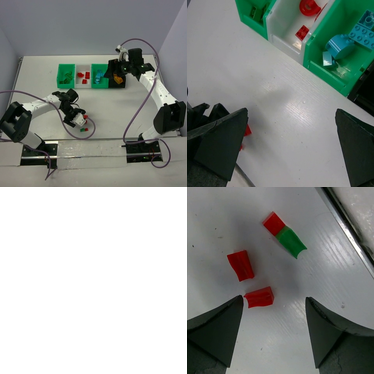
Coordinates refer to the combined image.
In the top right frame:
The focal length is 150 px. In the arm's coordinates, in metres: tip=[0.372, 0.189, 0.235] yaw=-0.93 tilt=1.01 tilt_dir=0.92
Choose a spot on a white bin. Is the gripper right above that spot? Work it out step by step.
White bin: at (281, 29)
Spot straight below the gripper: (333, 107)
Error right in the image ≈ -0.122 m
Error up in the image ≈ 0.197 m
Image right, in the arm's axes = (cos(yaw), sin(yaw)) = (cos(-0.93), sin(-0.93)) = (0.598, -0.802)
Image up, in the arm's axes = (-sin(yaw), cos(yaw)) = (0.802, 0.598)
Move = error right × image right + error up × image up = -0.122 × (0.598, -0.802) + 0.197 × (0.802, 0.598) = (0.085, 0.216) m
New position = tip + move = (0.372, 0.189) + (0.085, 0.216) = (0.457, 0.405) m
Distance to move = √(0.085² + 0.216²) = 0.232 m
Lined up (within 0.02 m)? 0.232 ≥ 0.02, so no
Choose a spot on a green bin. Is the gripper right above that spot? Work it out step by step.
Green bin: at (324, 68)
Spot straight below the gripper: (333, 107)
Error right in the image ≈ -0.011 m
Error up in the image ≈ 0.083 m
Image right, in the arm's axes = (cos(yaw), sin(yaw)) = (cos(-0.93), sin(-0.93)) = (0.598, -0.802)
Image up, in the arm's axes = (-sin(yaw), cos(yaw)) = (0.802, 0.598)
Move = error right × image right + error up × image up = -0.011 × (0.598, -0.802) + 0.083 × (0.802, 0.598) = (0.060, 0.058) m
New position = tip + move = (0.372, 0.189) + (0.060, 0.058) = (0.432, 0.247) m
Distance to move = √(0.060² + 0.058²) = 0.083 m
Lined up (within 0.02 m)? 0.083 ≥ 0.02, so no
